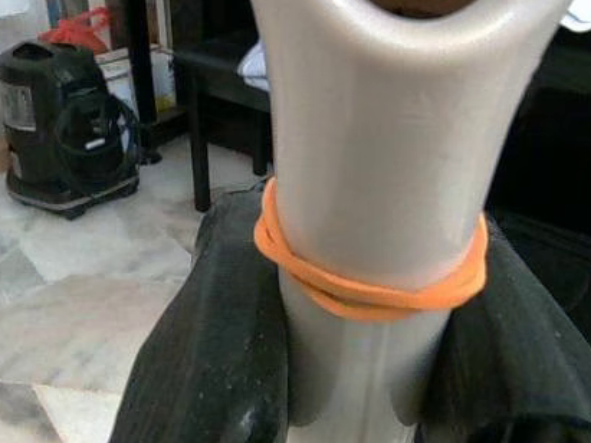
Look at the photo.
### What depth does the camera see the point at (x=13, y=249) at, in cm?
140.1 cm

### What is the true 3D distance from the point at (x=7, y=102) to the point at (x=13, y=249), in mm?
360 mm

